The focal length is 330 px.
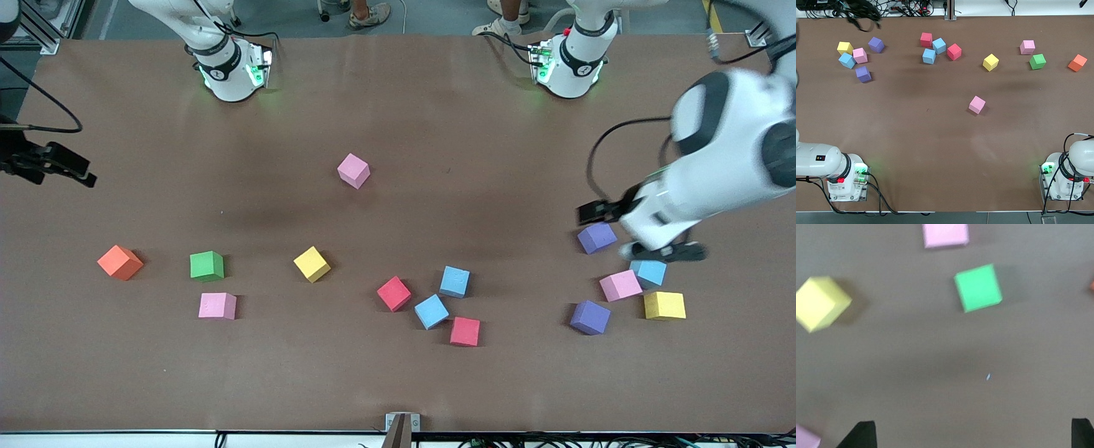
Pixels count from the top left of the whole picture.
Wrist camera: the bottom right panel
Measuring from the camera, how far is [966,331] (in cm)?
60.0

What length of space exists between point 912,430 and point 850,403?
0.422ft

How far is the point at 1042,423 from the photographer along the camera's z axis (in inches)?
23.95

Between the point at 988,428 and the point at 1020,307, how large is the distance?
236 millimetres

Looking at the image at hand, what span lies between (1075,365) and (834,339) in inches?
17.55

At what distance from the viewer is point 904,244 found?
0.59 m

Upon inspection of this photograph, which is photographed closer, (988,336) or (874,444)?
(874,444)

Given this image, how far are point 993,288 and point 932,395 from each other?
0.24 meters

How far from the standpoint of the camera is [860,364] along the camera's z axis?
2.134 ft

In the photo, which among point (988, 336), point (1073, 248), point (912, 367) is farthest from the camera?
point (912, 367)

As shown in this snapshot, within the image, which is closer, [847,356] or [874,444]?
[874,444]

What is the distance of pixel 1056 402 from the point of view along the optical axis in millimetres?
595

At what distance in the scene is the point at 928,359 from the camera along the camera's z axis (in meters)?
0.62

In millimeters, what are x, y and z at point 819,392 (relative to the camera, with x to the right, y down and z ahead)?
(-233, 104, 677)

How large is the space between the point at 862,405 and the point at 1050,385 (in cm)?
35.4

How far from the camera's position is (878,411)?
0.66 meters

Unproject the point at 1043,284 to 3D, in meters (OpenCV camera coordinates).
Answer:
(0.172, -0.090, 0.556)

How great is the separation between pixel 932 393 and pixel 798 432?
26.2cm

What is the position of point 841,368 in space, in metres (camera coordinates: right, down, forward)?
(-0.189, 0.058, 0.659)

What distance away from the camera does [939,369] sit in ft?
2.04

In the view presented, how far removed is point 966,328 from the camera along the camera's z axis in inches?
23.57

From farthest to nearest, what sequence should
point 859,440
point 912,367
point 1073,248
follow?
point 912,367, point 1073,248, point 859,440

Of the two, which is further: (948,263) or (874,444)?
(948,263)
